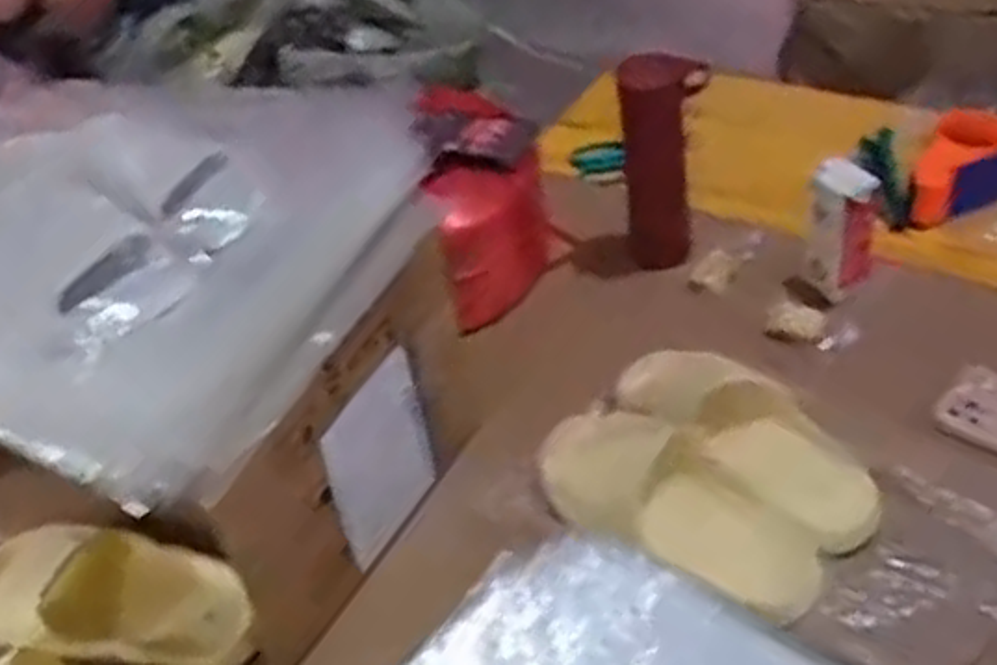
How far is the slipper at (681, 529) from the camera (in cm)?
93.5
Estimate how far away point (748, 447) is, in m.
0.954
